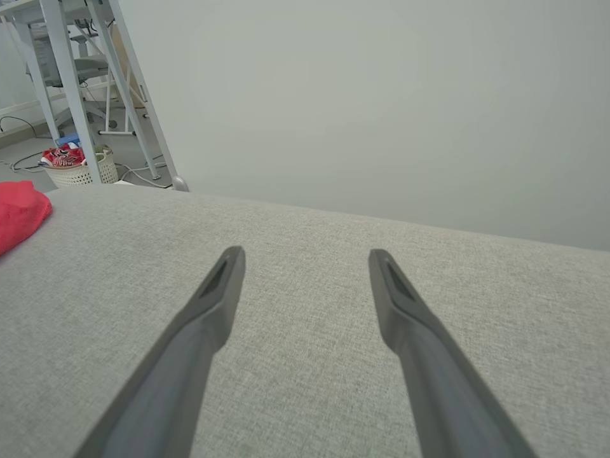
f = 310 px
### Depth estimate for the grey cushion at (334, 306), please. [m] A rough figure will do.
approximately 0.21 m

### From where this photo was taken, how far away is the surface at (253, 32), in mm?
approximately 478 mm

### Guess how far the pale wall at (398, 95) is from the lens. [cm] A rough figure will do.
approximately 44 cm

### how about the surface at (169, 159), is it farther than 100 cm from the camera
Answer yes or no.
no

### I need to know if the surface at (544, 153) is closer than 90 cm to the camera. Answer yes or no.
yes

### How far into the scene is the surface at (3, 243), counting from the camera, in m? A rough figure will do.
approximately 0.30 m

